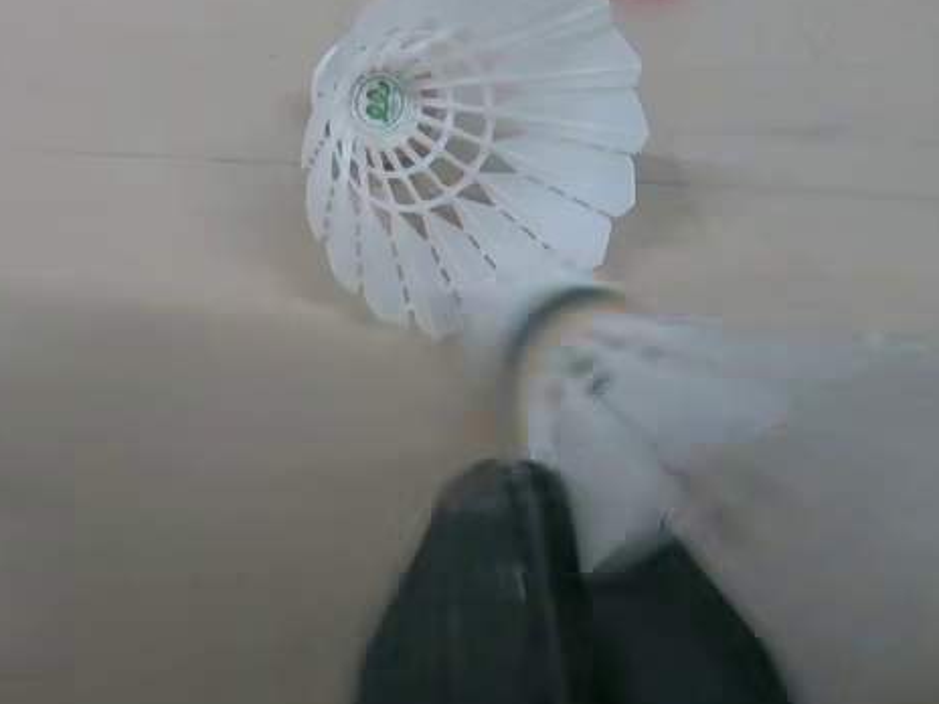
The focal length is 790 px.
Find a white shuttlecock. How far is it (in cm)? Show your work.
Location: (478, 126)
Endpoints: (305, 205), (638, 62)
Span in the image = sqrt((638 - 305)^2 + (205 - 62)^2) = 362 px
Real span: about 6.9 cm
Distance = focal length * real span / span in the image = 790 * 6.9 / 362 = 15.1 cm
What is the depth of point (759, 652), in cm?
6.3
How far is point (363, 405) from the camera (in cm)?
12.7
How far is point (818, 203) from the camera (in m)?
0.172
